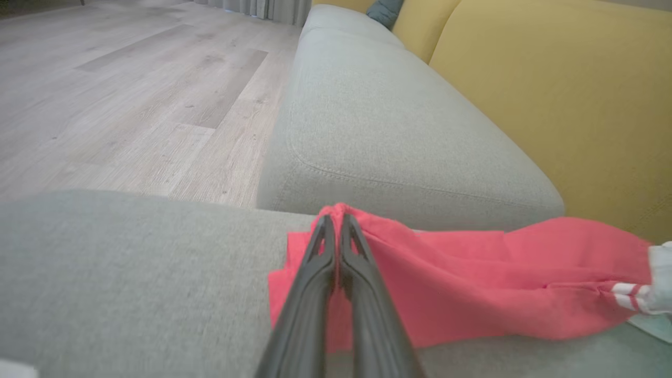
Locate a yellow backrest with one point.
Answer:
(577, 105)

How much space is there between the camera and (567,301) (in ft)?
0.62

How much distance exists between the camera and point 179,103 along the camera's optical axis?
41.66 inches

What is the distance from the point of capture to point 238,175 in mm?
807

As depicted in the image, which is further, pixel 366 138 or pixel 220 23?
pixel 220 23

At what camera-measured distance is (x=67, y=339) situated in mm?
127

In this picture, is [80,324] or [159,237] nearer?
[80,324]

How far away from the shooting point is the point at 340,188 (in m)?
0.37

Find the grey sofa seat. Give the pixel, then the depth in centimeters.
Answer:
(105,273), 15.9 centimeters

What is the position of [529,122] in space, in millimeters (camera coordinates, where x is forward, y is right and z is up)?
(631, 488, 197)

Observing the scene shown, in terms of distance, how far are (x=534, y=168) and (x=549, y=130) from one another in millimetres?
142

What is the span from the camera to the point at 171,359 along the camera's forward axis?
5.17 inches

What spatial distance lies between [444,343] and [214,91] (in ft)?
4.54

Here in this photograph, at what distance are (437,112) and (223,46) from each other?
1819mm

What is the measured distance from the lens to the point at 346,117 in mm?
447

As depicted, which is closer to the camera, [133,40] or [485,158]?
[485,158]

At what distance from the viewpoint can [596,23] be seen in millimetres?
514

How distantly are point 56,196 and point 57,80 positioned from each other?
1283mm

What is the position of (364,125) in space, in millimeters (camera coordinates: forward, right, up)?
(435, 48, 127)

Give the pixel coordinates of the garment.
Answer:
(472, 277)
